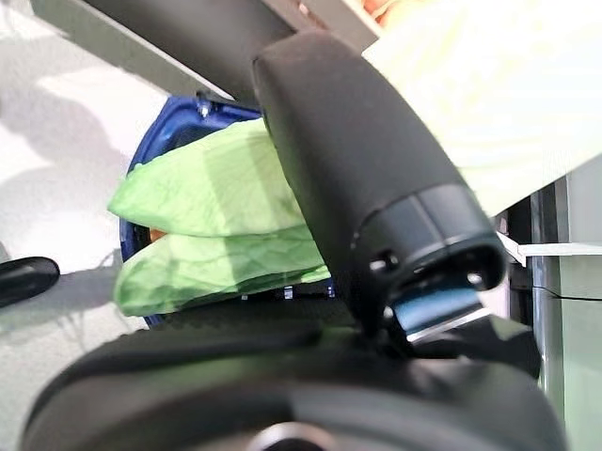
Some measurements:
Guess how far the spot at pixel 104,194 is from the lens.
416 mm or so.
